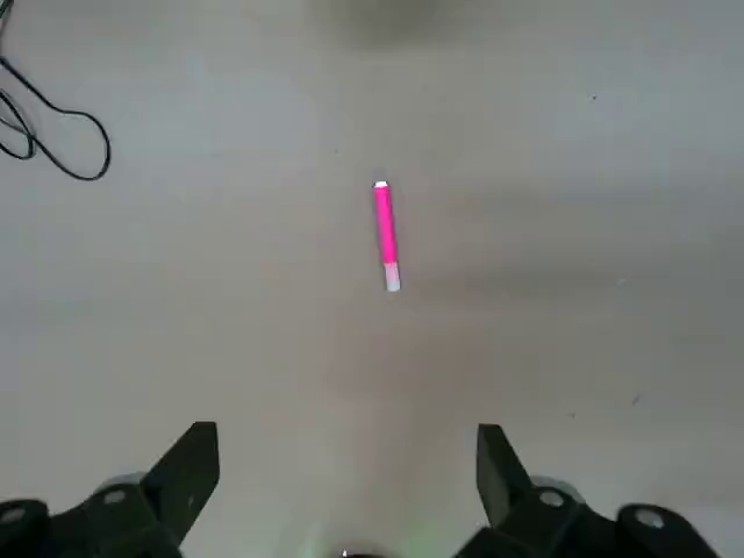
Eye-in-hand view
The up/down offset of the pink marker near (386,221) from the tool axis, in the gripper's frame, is 7.8 centimeters up.
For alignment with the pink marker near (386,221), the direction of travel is right.
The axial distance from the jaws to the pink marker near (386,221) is 39.2 centimeters.
